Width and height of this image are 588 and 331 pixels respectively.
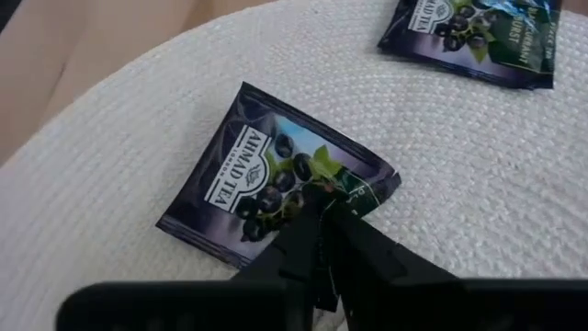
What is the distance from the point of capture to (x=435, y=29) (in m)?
0.12

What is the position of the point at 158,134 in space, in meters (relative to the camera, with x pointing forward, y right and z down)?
(0.106, -0.050, -0.011)

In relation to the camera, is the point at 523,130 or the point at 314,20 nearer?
the point at 523,130

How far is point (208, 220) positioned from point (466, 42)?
11.6 cm

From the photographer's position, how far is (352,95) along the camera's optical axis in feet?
0.36

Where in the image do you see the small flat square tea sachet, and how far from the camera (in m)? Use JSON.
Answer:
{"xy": [277, 175], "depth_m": 0.096}

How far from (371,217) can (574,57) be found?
3.98 inches

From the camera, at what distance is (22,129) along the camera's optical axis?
109mm

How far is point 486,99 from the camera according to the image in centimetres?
10.8

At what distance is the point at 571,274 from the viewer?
84 mm

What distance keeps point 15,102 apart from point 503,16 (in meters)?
0.20

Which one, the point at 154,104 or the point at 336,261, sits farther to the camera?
the point at 154,104

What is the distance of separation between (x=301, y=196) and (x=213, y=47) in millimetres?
72

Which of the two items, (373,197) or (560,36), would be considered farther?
(560,36)

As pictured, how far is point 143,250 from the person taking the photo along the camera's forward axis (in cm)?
9.0

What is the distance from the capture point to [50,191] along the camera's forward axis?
0.322ft

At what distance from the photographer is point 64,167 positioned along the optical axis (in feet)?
0.33

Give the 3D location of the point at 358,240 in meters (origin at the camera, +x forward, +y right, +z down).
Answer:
(0.077, 0.015, 0.019)
